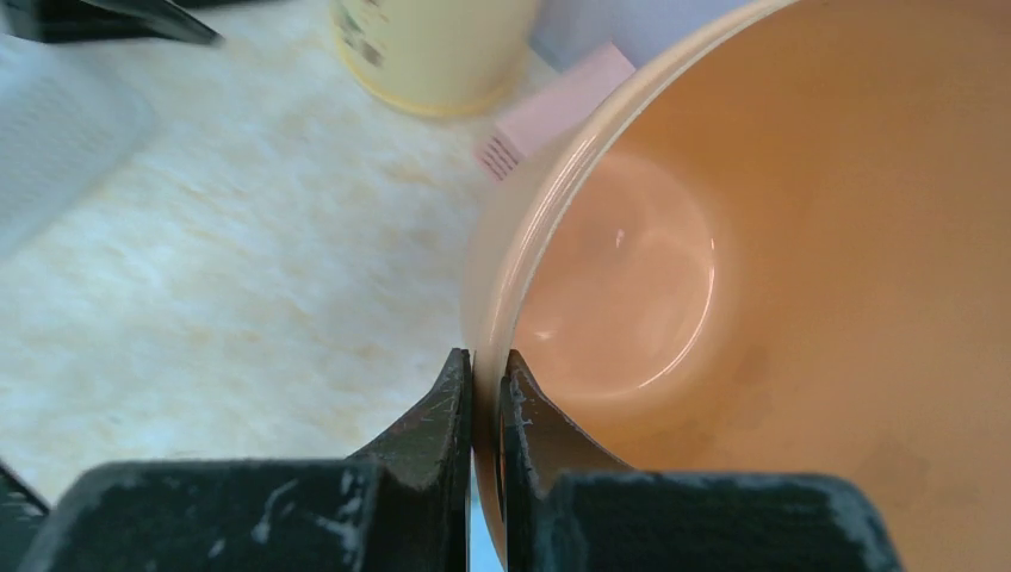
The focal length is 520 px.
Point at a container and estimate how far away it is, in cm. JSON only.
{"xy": [433, 53], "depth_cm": 51.4}
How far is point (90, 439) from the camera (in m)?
0.458
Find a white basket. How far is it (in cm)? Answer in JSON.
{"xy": [75, 116], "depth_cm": 47.4}
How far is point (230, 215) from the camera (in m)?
0.536
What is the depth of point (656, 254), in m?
0.230
